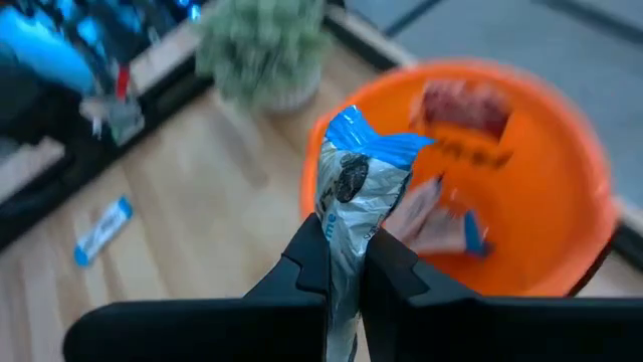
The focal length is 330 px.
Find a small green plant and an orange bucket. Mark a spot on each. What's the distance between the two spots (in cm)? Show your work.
Small green plant: at (264, 43), depth: about 32.0 cm
Orange bucket: at (537, 195), depth: about 21.9 cm
Difference in the image plane: about 24.6 cm
Depth difference = 32.0 - 21.9 = 10.1 cm
Straight-line distance = sqrt(difference in the image plane^2 + depth difference^2) = sqrt(24.6^2 + 10.1^2) = 26.6 cm
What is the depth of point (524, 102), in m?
0.21
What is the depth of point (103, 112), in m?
0.50
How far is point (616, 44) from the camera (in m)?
1.22
